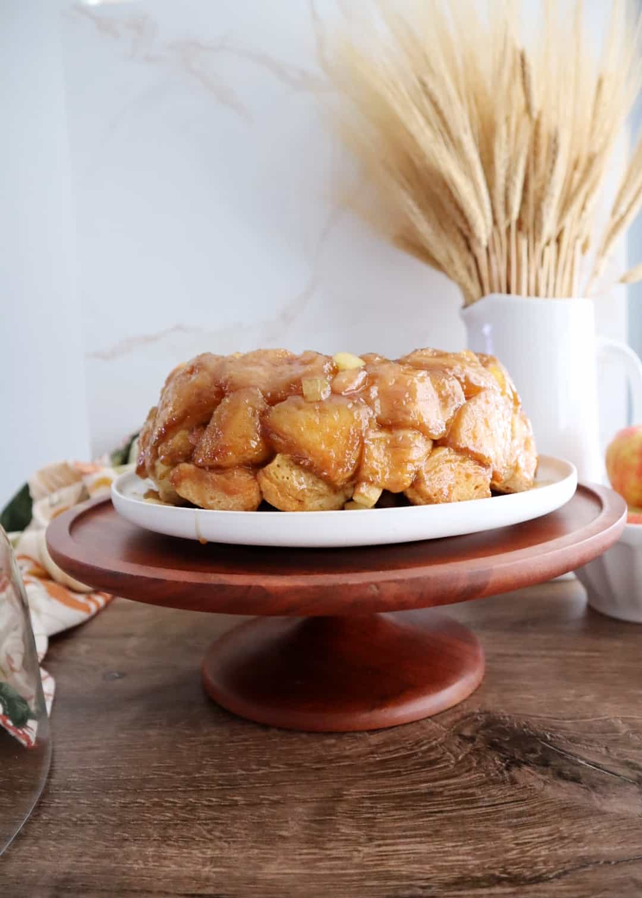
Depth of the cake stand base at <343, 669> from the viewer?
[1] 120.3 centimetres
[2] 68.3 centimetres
2
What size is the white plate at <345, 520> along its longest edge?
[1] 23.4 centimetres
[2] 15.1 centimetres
1
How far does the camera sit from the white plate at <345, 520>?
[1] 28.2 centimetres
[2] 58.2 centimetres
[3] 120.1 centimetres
2
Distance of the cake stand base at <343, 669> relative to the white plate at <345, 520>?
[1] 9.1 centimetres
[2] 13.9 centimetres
2
